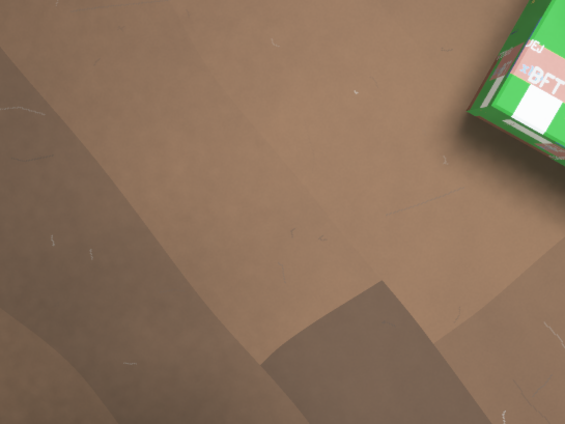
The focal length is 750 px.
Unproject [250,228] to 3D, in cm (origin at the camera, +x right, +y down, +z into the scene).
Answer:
(-1.0, 0.5, 24.3)

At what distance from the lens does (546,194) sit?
9.28 inches

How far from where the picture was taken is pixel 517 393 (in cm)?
24.2

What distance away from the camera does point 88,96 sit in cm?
24.2

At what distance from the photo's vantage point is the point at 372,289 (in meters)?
0.242

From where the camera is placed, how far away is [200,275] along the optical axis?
245 millimetres

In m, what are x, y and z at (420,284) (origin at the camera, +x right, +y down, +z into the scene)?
(0.045, 0.024, 0.241)

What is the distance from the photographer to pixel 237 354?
247 mm

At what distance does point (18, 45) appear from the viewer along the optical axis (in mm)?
242

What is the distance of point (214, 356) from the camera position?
24.7 cm

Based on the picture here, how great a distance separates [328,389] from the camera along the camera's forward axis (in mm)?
246
